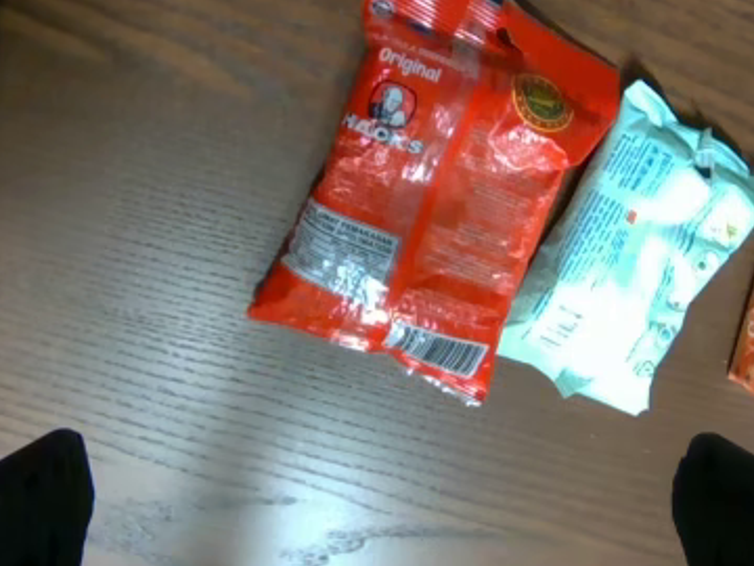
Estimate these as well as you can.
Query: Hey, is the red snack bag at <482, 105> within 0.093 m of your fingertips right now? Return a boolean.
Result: False
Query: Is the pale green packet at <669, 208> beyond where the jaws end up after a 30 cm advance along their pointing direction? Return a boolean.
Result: False
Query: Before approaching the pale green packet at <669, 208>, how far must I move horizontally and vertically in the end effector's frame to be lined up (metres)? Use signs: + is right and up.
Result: (+0.122, -0.045)
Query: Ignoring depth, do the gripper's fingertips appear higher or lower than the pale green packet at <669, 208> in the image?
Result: Lower
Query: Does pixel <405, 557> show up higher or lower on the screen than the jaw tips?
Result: Lower
